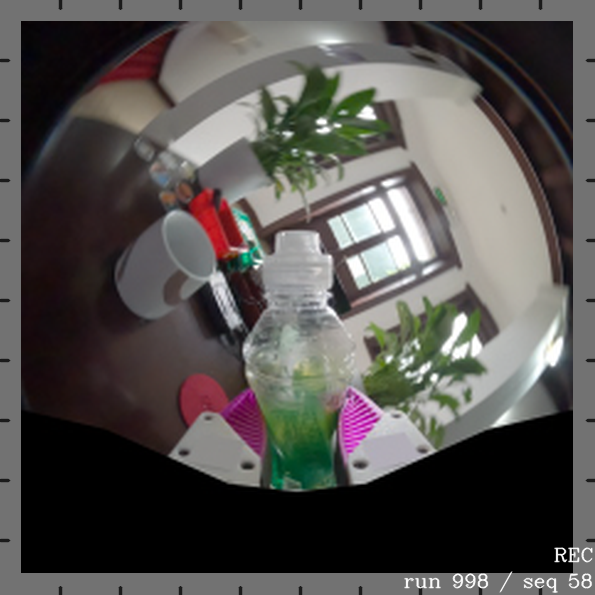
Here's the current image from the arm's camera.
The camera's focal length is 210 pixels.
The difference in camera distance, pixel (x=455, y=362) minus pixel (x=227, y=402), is 0.16 meters.
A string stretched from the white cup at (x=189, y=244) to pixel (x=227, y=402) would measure 0.21 meters.
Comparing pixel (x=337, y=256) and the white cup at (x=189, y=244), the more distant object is pixel (x=337, y=256).
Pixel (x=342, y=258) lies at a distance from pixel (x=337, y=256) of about 0.09 meters.
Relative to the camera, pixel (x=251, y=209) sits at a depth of 3.29 meters.
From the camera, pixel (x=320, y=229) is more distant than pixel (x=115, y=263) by 3.31 meters.
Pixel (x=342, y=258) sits 3.49 meters from the camera.
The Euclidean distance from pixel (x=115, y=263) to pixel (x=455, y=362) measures 0.69 meters.
